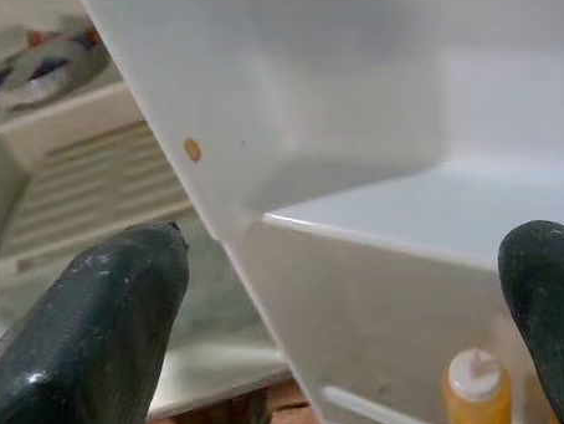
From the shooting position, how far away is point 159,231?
0.093 meters

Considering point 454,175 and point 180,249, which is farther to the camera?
point 454,175

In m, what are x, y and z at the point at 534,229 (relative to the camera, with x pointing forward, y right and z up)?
(0.093, 0.048, -0.003)

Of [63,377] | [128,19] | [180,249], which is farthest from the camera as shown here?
[128,19]

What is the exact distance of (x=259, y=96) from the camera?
36.3 cm

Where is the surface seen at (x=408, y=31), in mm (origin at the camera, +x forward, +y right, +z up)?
(290, 73, 104)

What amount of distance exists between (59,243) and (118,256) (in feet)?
2.005

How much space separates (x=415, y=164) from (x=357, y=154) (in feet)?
0.147

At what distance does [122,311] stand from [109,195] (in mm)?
641

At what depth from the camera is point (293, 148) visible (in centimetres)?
39.0

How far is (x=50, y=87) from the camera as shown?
540mm

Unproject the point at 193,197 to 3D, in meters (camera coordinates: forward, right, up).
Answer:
(0.346, -0.060, 0.010)

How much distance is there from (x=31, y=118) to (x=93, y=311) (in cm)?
54.4

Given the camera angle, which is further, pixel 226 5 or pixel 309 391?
pixel 309 391

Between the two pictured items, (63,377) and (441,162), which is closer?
(63,377)

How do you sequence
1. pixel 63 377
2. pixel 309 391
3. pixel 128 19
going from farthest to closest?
pixel 309 391, pixel 128 19, pixel 63 377

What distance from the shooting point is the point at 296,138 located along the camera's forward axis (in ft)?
1.269

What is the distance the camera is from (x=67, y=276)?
2.93 inches

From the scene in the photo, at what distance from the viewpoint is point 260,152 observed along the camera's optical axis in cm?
37.4

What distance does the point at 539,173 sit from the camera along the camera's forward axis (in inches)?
11.49

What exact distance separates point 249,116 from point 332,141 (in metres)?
0.063

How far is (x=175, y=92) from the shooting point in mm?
318

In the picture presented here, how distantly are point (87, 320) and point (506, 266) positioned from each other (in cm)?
7.7
